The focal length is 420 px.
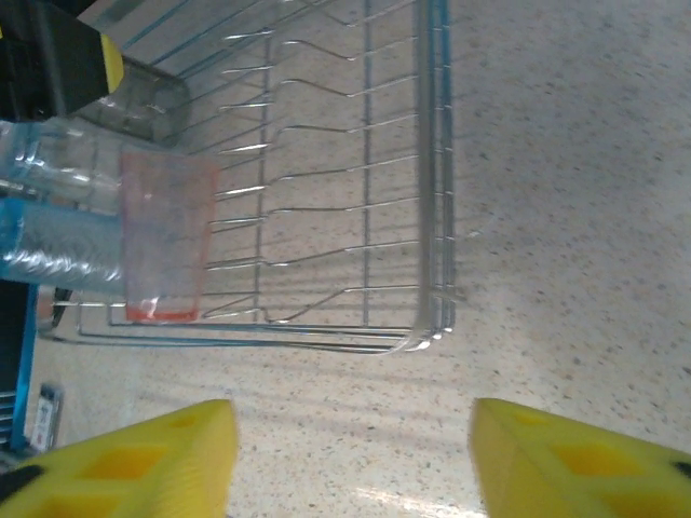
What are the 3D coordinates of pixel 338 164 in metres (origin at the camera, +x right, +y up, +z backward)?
(-0.007, 0.084, -0.359)

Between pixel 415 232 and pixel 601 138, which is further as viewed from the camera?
pixel 415 232

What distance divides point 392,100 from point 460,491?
0.940 ft

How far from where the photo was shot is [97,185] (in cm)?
40.3

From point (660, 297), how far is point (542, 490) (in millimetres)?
215

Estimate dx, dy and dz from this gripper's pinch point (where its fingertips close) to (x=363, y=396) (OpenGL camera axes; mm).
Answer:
(11, -66, -225)

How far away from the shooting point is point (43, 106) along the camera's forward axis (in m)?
0.247

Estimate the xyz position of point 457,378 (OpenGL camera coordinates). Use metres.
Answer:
(0.073, -0.076, -0.280)

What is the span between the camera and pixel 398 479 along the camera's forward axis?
29.4 centimetres

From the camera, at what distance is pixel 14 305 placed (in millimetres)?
710

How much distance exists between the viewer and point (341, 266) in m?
0.344

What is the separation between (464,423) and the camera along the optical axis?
27.3 centimetres

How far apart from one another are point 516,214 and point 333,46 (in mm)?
231

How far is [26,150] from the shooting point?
34.1 centimetres

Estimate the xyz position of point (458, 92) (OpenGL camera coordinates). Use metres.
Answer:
(0.081, 0.124, -0.305)

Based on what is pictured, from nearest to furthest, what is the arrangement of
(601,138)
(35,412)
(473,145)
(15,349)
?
1. (601,138)
2. (473,145)
3. (35,412)
4. (15,349)

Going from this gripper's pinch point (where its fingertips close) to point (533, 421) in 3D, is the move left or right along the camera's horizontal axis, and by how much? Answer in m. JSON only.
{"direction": "right", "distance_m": 0.033}

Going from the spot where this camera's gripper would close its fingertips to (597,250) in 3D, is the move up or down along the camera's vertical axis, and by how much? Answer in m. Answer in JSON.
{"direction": "up", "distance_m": 0.042}

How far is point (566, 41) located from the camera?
0.267 m

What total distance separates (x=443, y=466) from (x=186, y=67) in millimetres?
510

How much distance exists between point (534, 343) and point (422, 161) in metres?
0.141

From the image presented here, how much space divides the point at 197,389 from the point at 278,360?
115 mm

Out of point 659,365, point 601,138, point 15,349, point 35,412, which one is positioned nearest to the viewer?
point 659,365

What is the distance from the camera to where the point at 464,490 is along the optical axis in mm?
268

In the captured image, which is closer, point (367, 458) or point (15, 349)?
point (367, 458)

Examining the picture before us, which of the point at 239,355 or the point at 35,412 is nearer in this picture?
the point at 239,355

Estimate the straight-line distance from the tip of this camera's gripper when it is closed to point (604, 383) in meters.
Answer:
0.202
